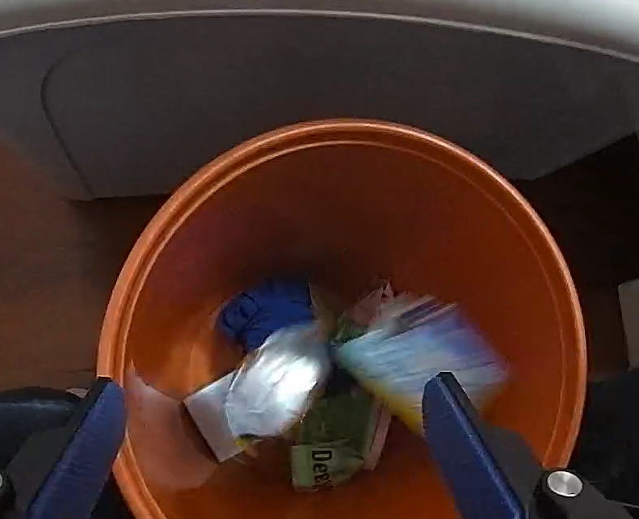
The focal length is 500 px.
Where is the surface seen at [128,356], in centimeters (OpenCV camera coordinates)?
(-8.3, 4.2, 20.2)

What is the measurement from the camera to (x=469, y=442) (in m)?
0.090

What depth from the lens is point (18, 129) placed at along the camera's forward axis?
27.1 cm

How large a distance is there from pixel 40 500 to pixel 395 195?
0.255 metres

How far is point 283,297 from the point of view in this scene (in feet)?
1.286

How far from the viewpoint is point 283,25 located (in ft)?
0.699

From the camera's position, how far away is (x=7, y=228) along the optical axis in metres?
0.456

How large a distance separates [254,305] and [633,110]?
36.3 cm

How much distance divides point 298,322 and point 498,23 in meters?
0.270

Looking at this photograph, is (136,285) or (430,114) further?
(430,114)

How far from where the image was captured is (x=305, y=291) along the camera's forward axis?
403 mm

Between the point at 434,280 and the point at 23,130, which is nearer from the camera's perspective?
the point at 23,130

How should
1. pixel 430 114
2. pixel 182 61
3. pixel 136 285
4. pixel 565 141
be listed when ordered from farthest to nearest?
pixel 565 141 → pixel 430 114 → pixel 182 61 → pixel 136 285

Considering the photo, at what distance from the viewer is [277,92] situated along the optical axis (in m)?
0.285

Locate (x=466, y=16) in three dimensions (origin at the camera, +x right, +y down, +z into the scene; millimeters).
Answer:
(60, -96, 175)

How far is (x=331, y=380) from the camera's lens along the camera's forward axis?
1.277 ft

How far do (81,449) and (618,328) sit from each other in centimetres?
65.3

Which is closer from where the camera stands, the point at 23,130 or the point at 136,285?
the point at 136,285

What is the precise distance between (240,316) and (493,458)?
1.063ft

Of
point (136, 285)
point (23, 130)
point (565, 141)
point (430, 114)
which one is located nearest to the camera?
point (136, 285)

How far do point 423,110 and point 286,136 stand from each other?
0.145m

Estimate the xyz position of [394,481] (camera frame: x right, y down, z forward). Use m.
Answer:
(0.058, 0.165, 0.341)

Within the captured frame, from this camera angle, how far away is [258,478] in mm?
367
